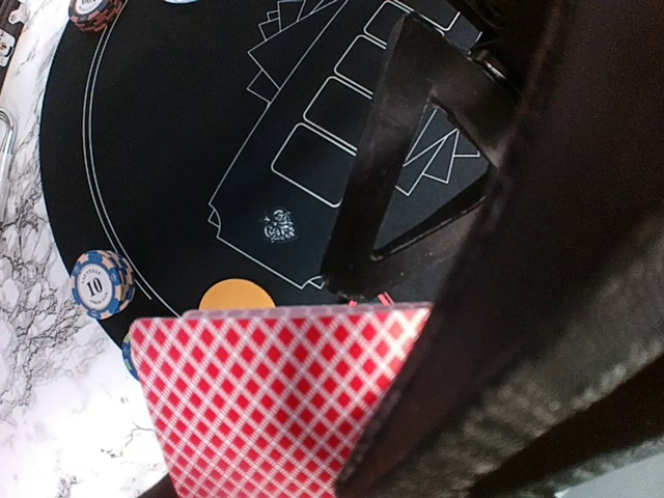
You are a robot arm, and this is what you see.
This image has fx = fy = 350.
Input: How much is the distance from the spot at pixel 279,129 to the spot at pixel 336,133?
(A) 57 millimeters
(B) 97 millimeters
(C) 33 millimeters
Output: C
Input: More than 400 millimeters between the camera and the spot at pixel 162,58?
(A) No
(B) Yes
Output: A
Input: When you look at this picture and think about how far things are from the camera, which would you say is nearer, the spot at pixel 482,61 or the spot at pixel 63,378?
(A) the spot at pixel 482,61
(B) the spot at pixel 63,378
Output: A
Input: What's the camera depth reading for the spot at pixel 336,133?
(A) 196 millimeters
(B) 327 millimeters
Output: A
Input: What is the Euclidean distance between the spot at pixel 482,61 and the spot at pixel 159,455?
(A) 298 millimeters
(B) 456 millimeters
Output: A
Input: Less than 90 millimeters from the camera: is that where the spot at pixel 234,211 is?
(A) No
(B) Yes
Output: A
